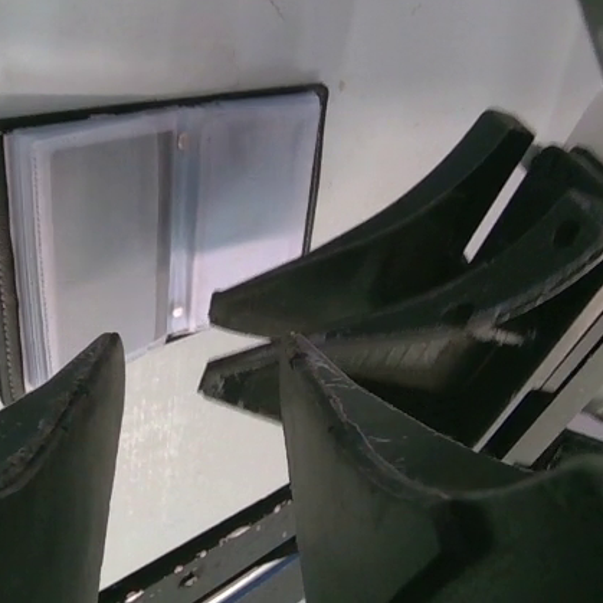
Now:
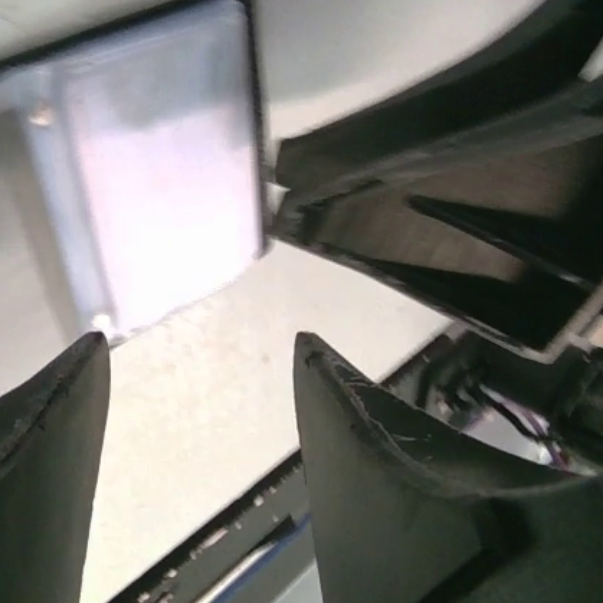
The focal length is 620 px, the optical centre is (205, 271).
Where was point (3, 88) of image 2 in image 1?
[169, 116]
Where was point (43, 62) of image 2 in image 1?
[196, 107]
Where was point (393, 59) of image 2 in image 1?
[408, 168]
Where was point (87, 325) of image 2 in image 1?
[174, 311]
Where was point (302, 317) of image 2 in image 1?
hidden
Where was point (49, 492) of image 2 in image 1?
on the gripper
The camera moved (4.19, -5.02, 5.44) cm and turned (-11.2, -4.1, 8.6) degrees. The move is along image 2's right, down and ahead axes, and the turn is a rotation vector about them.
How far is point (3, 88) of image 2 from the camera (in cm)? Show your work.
Match in image 1: (169, 116)
Lens distortion: small
Without the rotation = (169, 116) rotated by (11.2, 4.1, -8.6) degrees = (179, -16)
Parallax in x = 179 − 3 = 176 px
Pixels from centre = 179 − 205 = -26 px
Depth = (focal length × move right − pixels from centre × move ahead) / parallax = (620 × 4.19 − (-26) × 5.44) / 176 = (2597.8 − (-141.44)) / 176 = 2739.24 / 176 = 15.6 cm
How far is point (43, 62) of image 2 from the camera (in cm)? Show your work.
Match in image 1: (196, 107)
Lens distortion: small
Without the rotation = (196, 107) rotated by (11.2, 4.1, -8.6) degrees = (206, -31)
Parallax in x = 206 − 43 = 163 px
Pixels from centre = 206 − 205 = 1 px
Depth = (focal length × move right − pixels from centre × move ahead) / parallax = (620 × 4.19 − 1 × 5.44) / 163 = (2597.8 − 5.44) / 163 = 2592.36 / 163 = 15.9 cm
